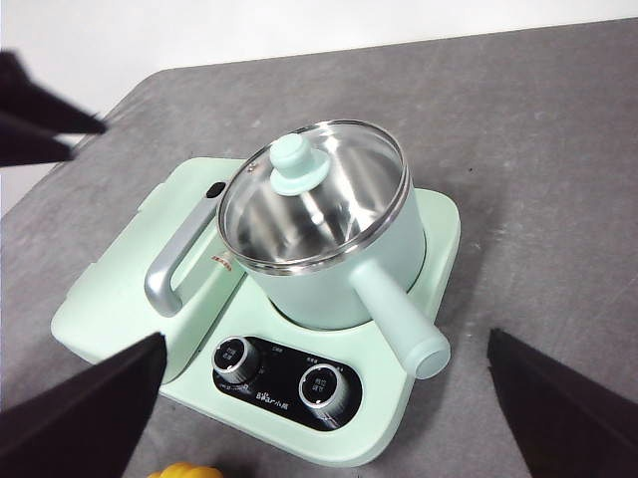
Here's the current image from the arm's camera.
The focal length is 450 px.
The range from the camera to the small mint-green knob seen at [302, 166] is 0.32m.
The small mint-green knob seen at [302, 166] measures 0.04m across.
